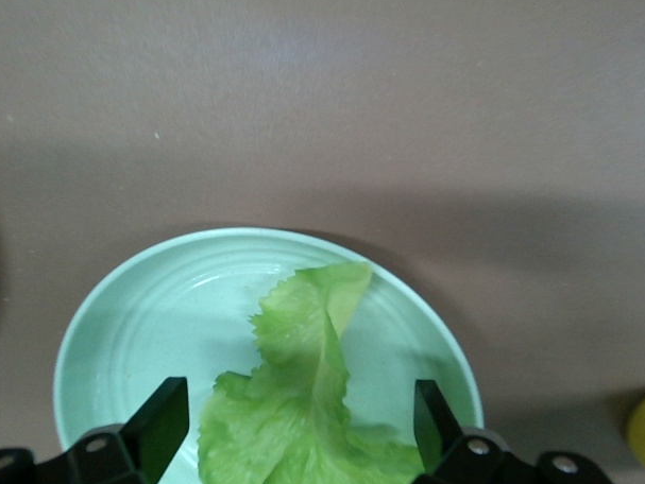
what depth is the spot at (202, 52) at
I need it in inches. 7.0
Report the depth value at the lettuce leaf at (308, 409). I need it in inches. 7.1
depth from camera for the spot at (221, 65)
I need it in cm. 17.8
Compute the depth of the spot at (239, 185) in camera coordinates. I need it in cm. 18.9
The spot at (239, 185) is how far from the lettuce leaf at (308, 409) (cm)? 10.5
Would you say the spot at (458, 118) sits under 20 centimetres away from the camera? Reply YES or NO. YES
